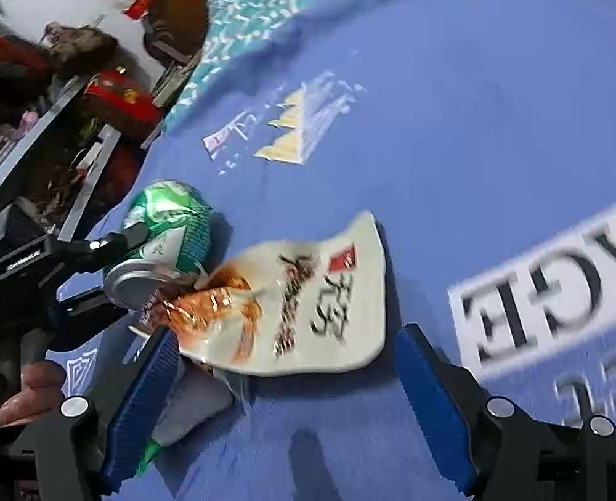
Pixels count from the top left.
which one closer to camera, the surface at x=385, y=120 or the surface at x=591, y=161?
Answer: the surface at x=591, y=161
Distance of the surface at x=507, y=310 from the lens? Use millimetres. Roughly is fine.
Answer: 112 millimetres
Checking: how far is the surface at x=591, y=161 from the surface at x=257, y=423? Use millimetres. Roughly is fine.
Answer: 175 millimetres
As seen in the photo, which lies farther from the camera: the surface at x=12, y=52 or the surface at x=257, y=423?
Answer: the surface at x=12, y=52
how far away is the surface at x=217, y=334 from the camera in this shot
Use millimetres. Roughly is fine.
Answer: 164 millimetres
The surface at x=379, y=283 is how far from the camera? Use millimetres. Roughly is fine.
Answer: 147 millimetres
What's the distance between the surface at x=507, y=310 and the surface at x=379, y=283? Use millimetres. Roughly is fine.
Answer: 52 millimetres
